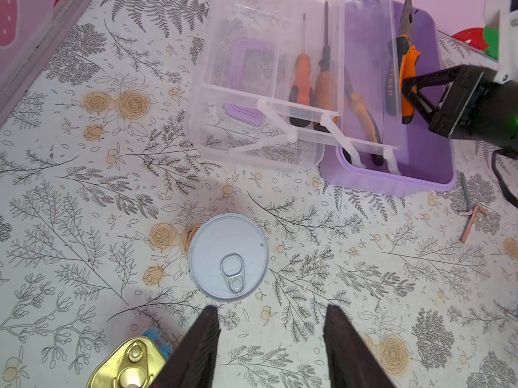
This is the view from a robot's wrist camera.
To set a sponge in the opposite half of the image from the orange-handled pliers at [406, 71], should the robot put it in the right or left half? left
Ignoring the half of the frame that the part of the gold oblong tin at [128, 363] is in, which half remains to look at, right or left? right
